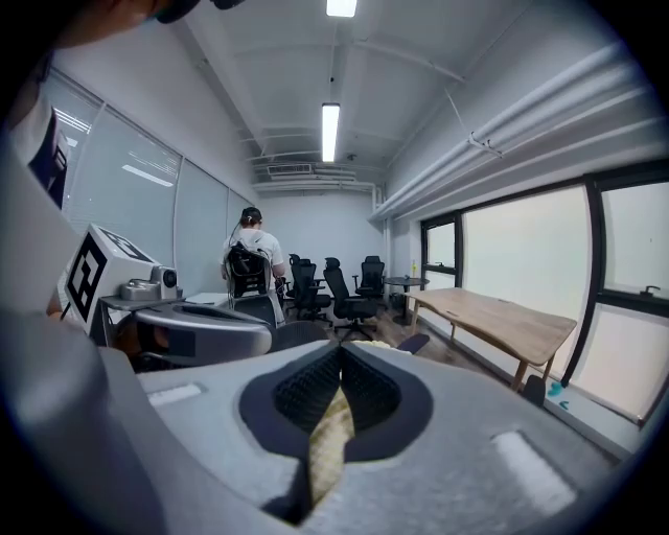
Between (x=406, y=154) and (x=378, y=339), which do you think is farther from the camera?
(x=406, y=154)

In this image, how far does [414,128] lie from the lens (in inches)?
84.12

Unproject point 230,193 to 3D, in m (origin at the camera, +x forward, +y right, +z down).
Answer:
(2.565, -2.030, -1.353)

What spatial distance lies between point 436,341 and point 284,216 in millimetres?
4169

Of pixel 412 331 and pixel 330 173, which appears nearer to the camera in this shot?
pixel 412 331

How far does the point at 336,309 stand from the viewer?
2288 mm

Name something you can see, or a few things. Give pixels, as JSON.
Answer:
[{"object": "person", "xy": [249, 260]}, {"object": "wooden table", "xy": [491, 313]}]

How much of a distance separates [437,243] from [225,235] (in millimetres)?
3934

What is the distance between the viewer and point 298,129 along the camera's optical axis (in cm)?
248.4

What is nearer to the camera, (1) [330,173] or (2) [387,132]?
(2) [387,132]

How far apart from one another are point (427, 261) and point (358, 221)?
76.96 inches

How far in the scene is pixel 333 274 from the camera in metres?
2.434

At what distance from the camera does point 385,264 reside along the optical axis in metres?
3.830

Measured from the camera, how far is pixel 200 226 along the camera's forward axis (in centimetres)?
185.0

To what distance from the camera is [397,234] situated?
358.4 cm

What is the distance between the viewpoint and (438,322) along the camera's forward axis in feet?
8.088

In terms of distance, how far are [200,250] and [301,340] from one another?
2496 millimetres

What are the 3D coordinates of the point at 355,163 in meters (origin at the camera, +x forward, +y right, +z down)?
(3.557, 0.498, -2.523)
